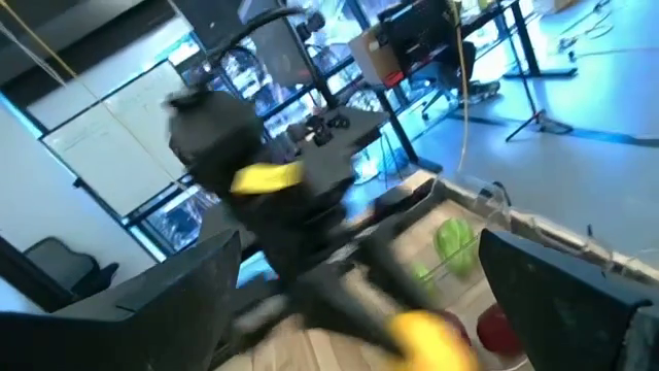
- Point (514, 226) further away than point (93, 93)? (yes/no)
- no
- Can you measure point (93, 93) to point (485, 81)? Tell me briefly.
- Estimated: 361 cm.
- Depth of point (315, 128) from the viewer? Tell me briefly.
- Approximately 122 cm.
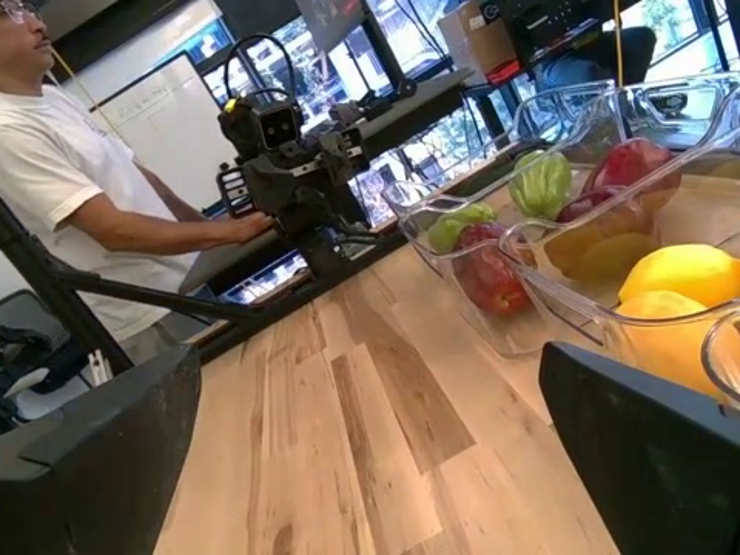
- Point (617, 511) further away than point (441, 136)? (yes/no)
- no
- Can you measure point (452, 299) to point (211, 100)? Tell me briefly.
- Estimated: 298 cm.
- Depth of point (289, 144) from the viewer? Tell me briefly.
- Approximately 59 cm.
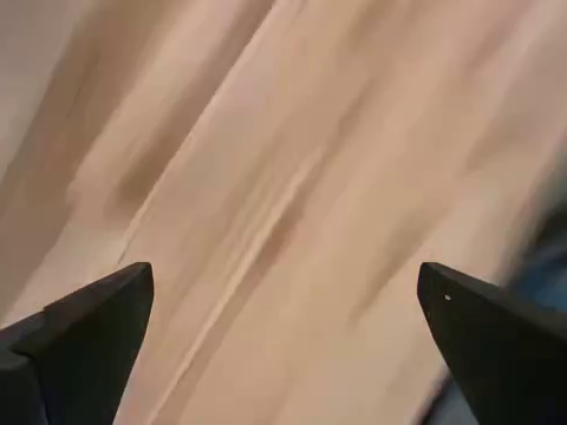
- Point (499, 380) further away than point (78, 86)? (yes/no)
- no
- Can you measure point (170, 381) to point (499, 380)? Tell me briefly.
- Estimated: 24 cm.
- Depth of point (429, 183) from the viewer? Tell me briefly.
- Approximately 33 cm.
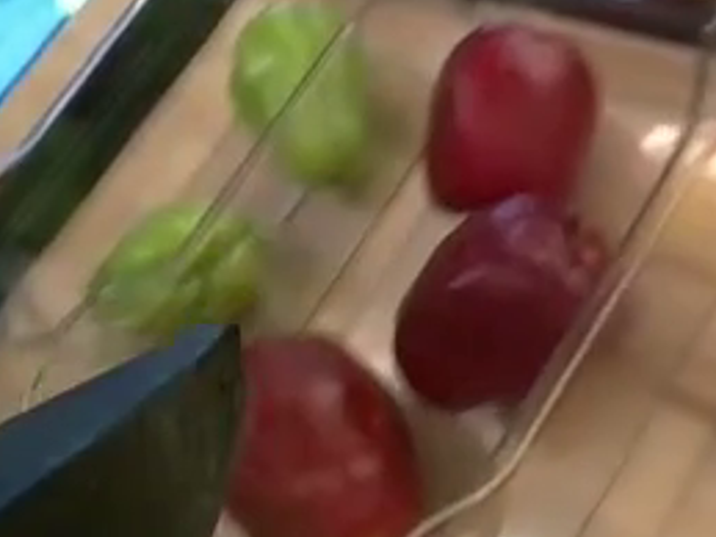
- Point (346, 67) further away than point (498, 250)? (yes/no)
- yes
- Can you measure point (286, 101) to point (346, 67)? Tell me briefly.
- Estimated: 3 cm.
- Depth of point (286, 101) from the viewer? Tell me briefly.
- Approximately 43 cm.
